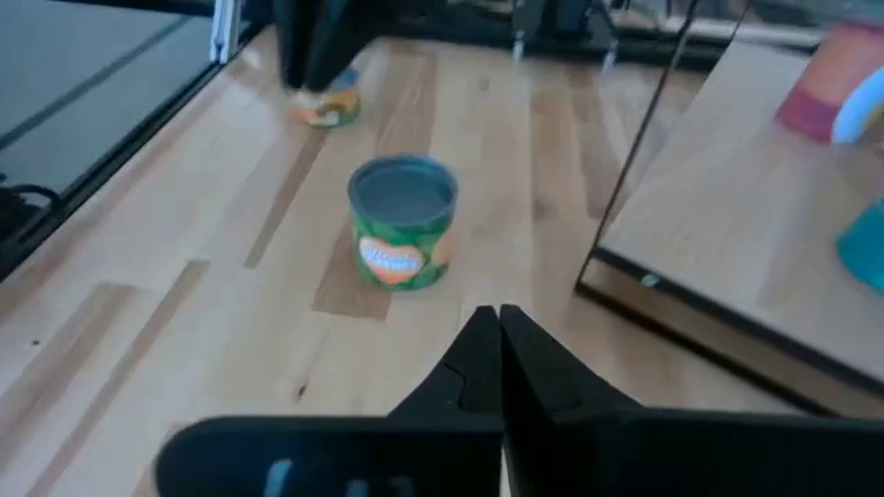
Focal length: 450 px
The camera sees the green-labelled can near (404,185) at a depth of ten inches.
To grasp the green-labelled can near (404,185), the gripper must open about two inches.
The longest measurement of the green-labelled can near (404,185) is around three inches.
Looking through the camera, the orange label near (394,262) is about ten inches away.
